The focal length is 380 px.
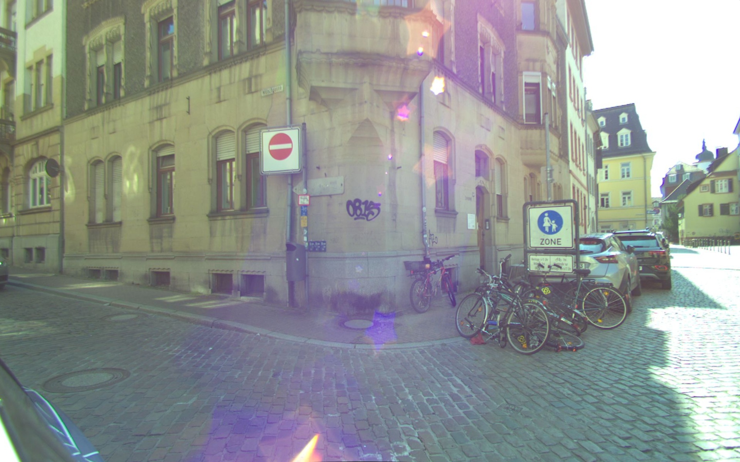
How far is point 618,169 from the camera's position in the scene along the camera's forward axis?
39760mm

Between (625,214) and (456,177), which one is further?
(625,214)

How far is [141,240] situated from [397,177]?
734cm

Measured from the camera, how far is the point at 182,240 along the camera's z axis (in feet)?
31.2

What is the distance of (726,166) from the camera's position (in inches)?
1907

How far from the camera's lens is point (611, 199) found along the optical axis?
131 feet

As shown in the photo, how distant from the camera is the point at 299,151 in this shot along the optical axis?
748 cm

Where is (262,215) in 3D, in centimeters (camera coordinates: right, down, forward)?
(-216, -29, 817)

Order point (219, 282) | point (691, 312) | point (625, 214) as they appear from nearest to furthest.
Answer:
point (691, 312) < point (219, 282) < point (625, 214)

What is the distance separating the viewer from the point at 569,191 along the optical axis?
2088cm

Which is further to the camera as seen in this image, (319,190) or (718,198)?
(718,198)

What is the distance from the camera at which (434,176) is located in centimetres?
889

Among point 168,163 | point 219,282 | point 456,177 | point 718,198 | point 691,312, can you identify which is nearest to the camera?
point 691,312

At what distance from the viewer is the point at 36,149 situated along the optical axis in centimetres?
1366

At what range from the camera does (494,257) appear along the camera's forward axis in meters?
11.8

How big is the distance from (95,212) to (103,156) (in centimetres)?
180

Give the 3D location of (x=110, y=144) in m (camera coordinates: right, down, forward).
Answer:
(-7.46, -2.43, 11.31)

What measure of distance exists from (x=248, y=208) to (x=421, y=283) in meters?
4.18

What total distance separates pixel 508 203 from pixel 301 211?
8.10 meters

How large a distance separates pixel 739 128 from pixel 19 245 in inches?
2617

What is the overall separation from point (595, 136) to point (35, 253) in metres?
38.3

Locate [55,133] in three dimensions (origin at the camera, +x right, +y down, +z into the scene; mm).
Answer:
(-10482, -3167, 13042)

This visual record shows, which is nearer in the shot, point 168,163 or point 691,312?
point 691,312
